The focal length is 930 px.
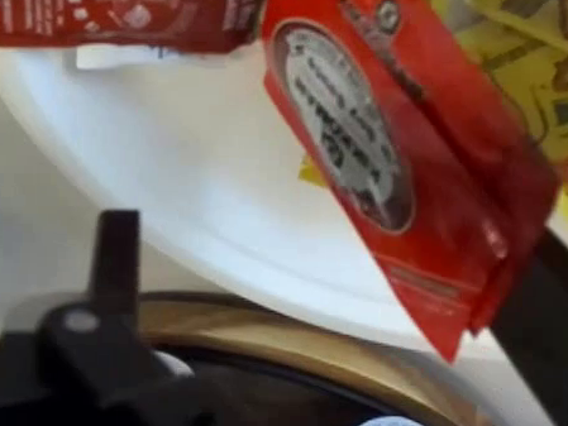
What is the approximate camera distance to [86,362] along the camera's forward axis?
112 mm

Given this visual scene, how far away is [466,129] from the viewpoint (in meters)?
0.162

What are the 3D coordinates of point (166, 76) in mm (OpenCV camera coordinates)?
(-30, -35, 237)

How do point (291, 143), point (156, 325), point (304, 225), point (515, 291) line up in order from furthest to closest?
point (156, 325) → point (304, 225) → point (291, 143) → point (515, 291)

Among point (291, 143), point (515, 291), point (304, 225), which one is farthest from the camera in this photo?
point (304, 225)

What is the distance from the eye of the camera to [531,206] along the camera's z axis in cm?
15.5

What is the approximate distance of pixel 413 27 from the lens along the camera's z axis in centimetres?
16.9

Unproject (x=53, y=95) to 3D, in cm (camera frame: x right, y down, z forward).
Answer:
(-5.9, -3.0, 23.2)

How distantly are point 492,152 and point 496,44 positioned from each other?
60 millimetres

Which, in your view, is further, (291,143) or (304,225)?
(304,225)

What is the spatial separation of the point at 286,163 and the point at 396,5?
0.091m

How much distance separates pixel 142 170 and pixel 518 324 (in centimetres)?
12.3

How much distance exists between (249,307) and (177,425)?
22.2 centimetres

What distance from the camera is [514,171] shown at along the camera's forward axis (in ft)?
0.513

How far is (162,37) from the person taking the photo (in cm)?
21.2

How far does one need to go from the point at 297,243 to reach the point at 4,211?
107mm

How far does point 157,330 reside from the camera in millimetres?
314

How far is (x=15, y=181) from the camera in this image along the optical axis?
0.972ft

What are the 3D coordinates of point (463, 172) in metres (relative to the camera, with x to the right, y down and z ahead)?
(0.030, -0.007, 0.164)

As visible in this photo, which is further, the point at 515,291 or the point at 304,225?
the point at 304,225

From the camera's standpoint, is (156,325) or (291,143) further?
(156,325)

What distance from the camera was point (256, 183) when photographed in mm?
264

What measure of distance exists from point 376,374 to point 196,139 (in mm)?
106
